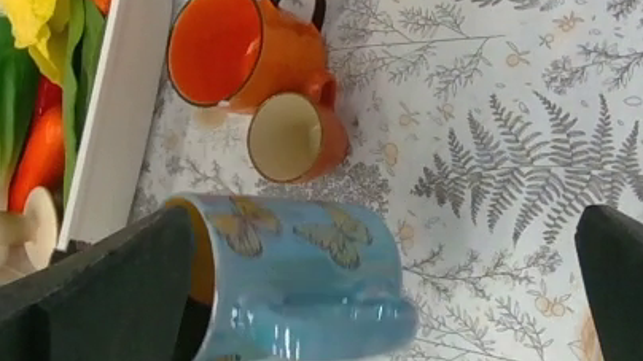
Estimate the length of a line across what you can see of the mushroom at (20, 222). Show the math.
Actual size ≈ 5.6 cm
Edges: (9, 246), (37, 188)
Apparent size = sqrt((37 - 9)^2 + (246 - 188)^2) = 64 px
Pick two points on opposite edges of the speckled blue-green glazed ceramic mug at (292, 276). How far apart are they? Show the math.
Actual size ≈ 7.6 cm
Edges: (289, 200), (296, 359)
Apparent size = sqrt((296 - 289)^2 + (359 - 200)^2) = 159 px
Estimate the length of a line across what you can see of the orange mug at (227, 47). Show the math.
Actual size ≈ 11.2 cm
Edges: (168, 55), (321, 36)
Apparent size = sqrt((321 - 168)^2 + (55 - 36)^2) = 154 px
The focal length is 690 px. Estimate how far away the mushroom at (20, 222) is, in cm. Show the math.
Distance from the camera = focal length * actual size / apparent size = 690 * 5.6 / 64 = 60.4 cm
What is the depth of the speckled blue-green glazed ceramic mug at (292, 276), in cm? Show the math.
Distance from the camera = focal length * actual size / apparent size = 690 * 7.6 / 159 = 33.0 cm
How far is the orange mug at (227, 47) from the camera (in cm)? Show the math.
Distance from the camera = focal length * actual size / apparent size = 690 * 11.2 / 154 = 50.2 cm
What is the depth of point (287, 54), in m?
0.480
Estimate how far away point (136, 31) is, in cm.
56.7
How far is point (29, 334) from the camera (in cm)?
8.4
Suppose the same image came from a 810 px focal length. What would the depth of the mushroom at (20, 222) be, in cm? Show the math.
Distance from the camera = focal length * actual size / apparent size = 810 * 5.6 / 64 = 70.9 cm
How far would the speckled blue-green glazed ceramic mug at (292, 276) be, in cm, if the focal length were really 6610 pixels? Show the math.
Distance from the camera = focal length * actual size / apparent size = 6610 * 7.6 / 159 = 315.9 cm
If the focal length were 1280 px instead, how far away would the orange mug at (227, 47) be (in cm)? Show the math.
Distance from the camera = focal length * actual size / apparent size = 1280 * 11.2 / 154 = 93.1 cm
